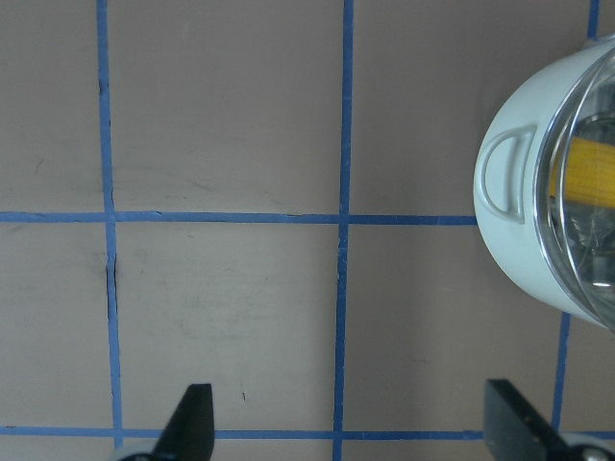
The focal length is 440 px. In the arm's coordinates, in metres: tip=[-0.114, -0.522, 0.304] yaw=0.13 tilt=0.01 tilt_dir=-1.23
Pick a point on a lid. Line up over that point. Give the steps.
Lid: pixel (579, 180)
Where the gripper would land: (321, 254)
Gap right in the image ~ 0.212 m
Gap up in the image ~ 0.074 m
Image right, in the arm's axes = (cos(yaw), sin(yaw)) = (cos(0.13), sin(0.13)) = (0.992, 0.130)
Image up, in the arm's axes = (-sin(yaw), cos(yaw)) = (-0.130, 0.992)
Move = gap right * image right + gap up * image up = 0.212 * (0.992, 0.130) + 0.074 * (-0.130, 0.992) = (0.201, 0.101) m
Goal = tip + move = (-0.114, -0.522) + (0.201, 0.101) = (0.087, -0.421) m
Length of the move = sqrt(0.201**2 + 0.101**2) = 0.225 m
Already lined up (within 0.02 m)? 0.225 >= 0.02, so no
